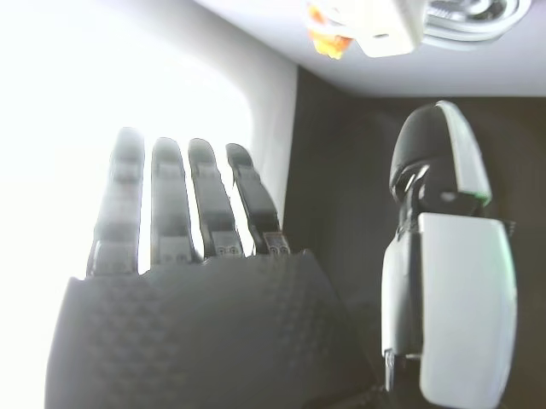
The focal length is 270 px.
Comparing pixel x=465, y=109 with pixel x=480, y=42, the nearer to the camera is pixel x=480, y=42.
In this image, the depth of pixel x=498, y=29 is roughly 226 mm.
Straight-line distance, pixel x=465, y=109 to pixel x=480, y=42: 361 mm.
